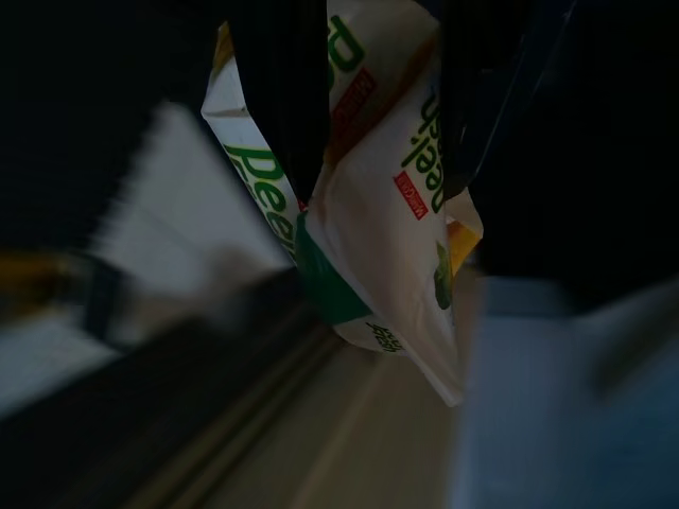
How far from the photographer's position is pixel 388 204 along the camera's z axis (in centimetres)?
7.4

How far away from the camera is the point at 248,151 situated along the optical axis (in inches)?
3.84

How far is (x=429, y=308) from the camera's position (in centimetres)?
8.0

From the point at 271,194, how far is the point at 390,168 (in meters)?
0.039

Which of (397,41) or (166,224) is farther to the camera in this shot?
(166,224)

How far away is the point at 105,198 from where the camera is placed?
2.894ft

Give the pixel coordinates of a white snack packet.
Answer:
[361, 211]

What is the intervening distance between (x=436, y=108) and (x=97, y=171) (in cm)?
92.6

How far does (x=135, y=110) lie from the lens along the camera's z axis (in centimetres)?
79.6

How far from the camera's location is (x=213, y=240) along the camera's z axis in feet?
2.803

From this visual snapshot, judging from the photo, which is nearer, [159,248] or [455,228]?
[455,228]

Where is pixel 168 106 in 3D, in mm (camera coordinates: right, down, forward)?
(-335, -304, 814)

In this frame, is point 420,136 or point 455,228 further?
point 455,228

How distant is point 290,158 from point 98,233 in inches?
39.31

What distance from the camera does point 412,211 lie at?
0.077 metres

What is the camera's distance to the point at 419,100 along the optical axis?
0.078m

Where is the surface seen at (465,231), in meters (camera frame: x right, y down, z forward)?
(0.034, -0.008, 0.115)

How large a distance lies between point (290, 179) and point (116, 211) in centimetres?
95.7
